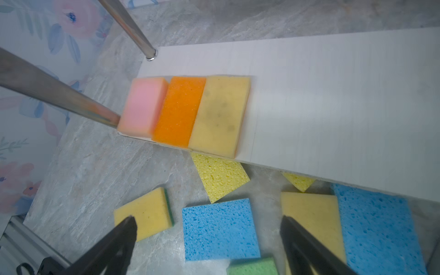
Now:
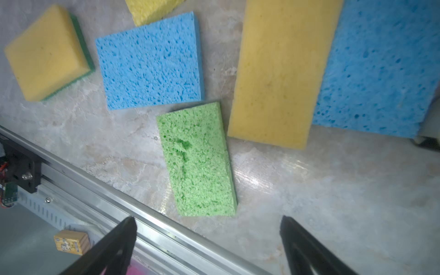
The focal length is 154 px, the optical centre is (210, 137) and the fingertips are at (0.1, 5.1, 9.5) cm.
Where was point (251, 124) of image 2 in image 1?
out of view
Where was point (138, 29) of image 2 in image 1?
[212, 205]
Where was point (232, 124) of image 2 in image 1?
out of view
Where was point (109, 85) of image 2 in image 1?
[188, 241]
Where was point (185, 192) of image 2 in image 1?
out of view
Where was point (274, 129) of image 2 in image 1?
out of view
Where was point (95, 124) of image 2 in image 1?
[167, 269]
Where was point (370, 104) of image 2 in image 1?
[385, 267]
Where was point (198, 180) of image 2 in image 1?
out of view
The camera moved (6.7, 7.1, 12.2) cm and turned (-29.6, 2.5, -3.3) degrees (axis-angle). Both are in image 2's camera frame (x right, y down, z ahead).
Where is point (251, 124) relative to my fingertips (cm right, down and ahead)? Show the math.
Match in image 1: out of view, so can't triangulate
Depth ≈ 15.1 cm
Right of the camera = (x − centre x) × depth / focal length = (251 − 210) × 15.1 / 154 = 4.0 cm
Down from the camera = (y − centre y) × depth / focal length = (124 − 137) × 15.1 / 154 = -1.3 cm
From the fingertips = (right, down, depth) − fingertips = (4.0, -1.3, 15.1) − (0.1, 5.1, 9.5) = (3.9, -6.4, 5.6) cm
Between the fingers? no
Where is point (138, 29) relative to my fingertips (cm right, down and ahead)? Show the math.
Match in image 1: (212, 205)
Lens distortion: small, but non-square pixels can throw off triangulation
Depth ≈ 16.5 cm
Right of the camera ≈ -7.7 cm
Down from the camera ≈ -10.8 cm
From the fingertips = (right, down, depth) − fingertips = (-7.7, -10.8, 16.5) − (0.1, 5.1, 9.5) = (-7.8, -15.9, 7.0) cm
Between the fingers? no
